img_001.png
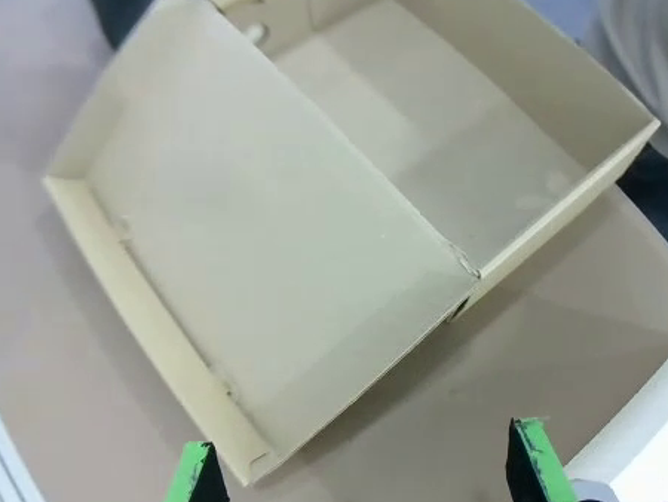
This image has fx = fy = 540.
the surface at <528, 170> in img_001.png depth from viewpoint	0.475 meters.
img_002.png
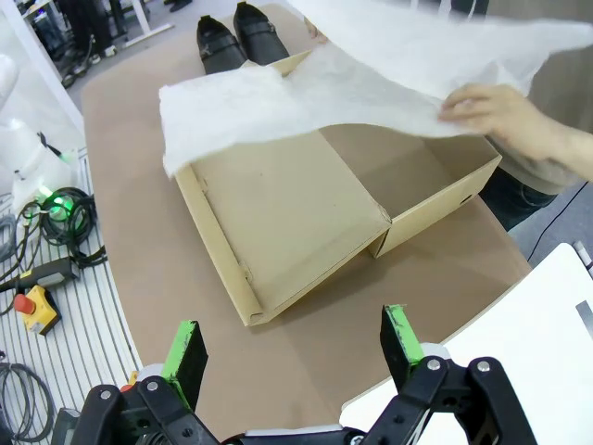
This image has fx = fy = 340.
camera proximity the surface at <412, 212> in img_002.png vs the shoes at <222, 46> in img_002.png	The surface at <412, 212> in img_002.png.
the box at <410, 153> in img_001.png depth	0.485 meters.
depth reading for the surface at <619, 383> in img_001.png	0.401 meters.
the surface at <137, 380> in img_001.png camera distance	0.421 meters.
